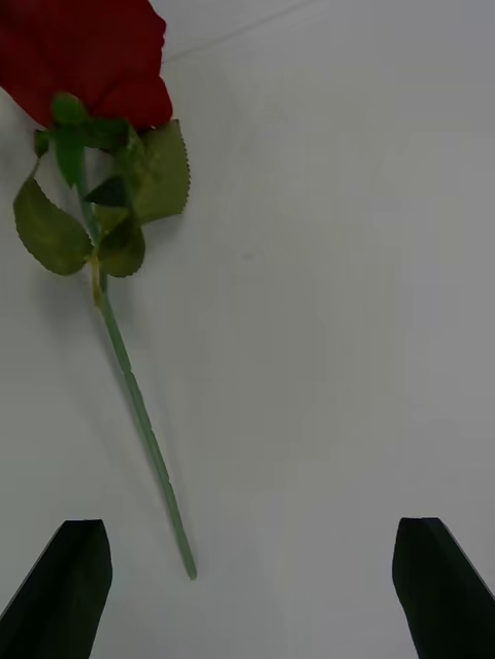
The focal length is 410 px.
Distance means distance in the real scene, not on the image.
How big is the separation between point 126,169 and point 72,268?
0.053 m

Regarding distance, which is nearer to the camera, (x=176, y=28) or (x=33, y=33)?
(x=33, y=33)

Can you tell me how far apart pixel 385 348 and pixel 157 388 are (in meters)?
0.133

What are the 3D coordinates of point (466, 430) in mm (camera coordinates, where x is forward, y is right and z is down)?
(240, 134, 60)

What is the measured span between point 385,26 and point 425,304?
0.160 metres

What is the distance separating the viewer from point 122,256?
6.82 inches

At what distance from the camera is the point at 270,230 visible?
0.229 m

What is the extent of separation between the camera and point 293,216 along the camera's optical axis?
9.04 inches

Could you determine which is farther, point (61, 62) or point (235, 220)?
point (235, 220)

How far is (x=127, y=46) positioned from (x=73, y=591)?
18.7 centimetres

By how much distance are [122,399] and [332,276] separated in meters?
0.138

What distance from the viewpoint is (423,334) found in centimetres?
23.7

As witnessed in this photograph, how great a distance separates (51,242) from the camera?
0.556 ft

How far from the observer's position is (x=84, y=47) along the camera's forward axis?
15.7cm

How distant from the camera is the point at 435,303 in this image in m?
0.236

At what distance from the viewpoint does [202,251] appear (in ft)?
0.747

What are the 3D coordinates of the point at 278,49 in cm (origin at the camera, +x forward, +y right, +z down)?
(22.5, 2.1, -15.8)

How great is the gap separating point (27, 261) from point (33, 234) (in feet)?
0.212

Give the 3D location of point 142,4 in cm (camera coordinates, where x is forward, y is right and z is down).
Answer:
(16.2, -4.0, -13.2)

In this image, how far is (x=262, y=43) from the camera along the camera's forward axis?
0.737ft
